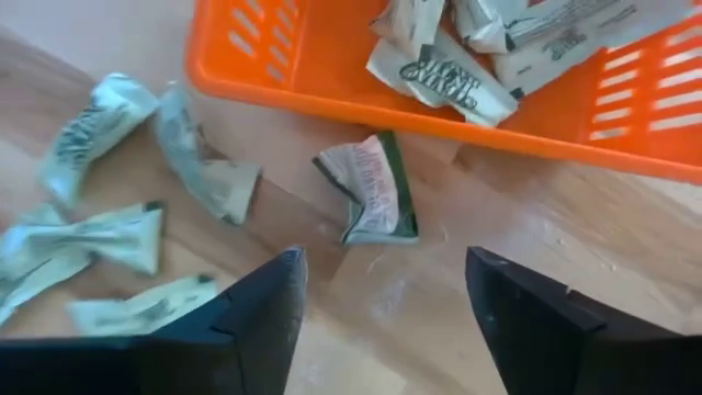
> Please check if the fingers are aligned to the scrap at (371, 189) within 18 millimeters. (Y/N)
Y
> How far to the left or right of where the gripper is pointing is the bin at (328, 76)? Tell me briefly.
Probably 22 millimeters left.
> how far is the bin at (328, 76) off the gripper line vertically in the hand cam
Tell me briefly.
Shift 51 millimeters up to line up.
